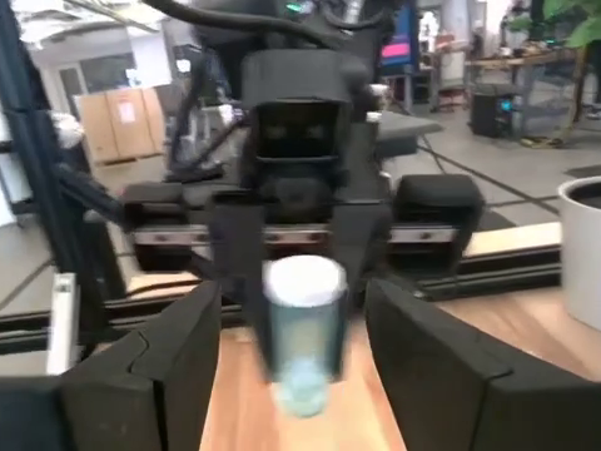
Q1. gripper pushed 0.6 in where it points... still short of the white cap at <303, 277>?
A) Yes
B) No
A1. A

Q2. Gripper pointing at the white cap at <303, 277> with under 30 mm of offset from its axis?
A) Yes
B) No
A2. A

